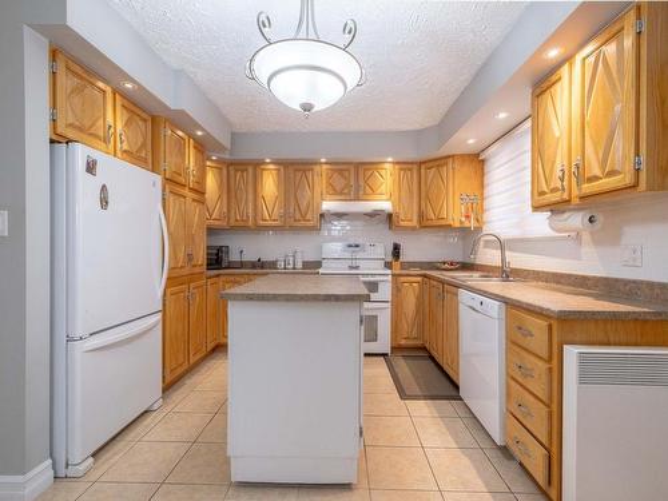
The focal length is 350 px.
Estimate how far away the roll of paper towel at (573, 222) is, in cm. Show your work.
Endpoints: (547, 222), (600, 220)
Real size ~ 31.7 cm
Size in the image = sqrt((600 - 547)**2 + (222 - 220)**2) = 53 px
Depth = focal length * real size / size in the image = 350 * 31.7 / 53 = 209.3 cm
